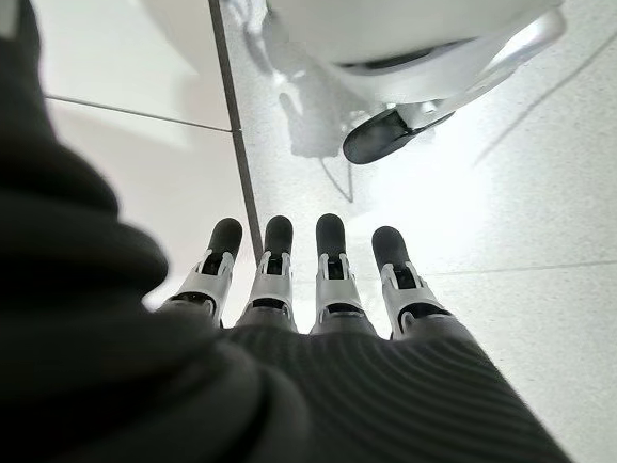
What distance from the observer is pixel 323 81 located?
514 millimetres

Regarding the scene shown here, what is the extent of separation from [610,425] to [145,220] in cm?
75.0

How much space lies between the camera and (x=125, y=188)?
277 millimetres

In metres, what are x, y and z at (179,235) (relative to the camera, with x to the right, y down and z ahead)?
(-0.143, 0.004, 0.343)

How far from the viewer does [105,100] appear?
0.265 m

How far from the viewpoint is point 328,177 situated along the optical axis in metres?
0.539

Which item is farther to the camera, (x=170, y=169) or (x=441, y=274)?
(x=441, y=274)

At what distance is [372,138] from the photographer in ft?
1.646

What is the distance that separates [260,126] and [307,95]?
0.092m

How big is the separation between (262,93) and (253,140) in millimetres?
77

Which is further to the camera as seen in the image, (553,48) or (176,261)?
(553,48)

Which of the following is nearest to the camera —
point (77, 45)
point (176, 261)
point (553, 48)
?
point (77, 45)

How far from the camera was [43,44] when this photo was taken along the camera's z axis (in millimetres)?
216

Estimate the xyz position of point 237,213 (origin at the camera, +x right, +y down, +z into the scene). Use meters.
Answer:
(-0.108, -0.028, 0.477)

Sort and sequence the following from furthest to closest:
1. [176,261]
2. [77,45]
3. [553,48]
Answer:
[553,48] > [176,261] > [77,45]

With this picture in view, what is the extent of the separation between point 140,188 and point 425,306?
288 millimetres

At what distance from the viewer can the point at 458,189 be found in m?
0.519

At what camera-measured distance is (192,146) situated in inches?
15.08

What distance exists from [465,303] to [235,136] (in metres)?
0.460

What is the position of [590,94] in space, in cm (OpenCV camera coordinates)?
(39.0, -19.0, 47.0)

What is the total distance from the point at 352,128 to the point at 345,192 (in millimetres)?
103

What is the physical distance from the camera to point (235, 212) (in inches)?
18.61
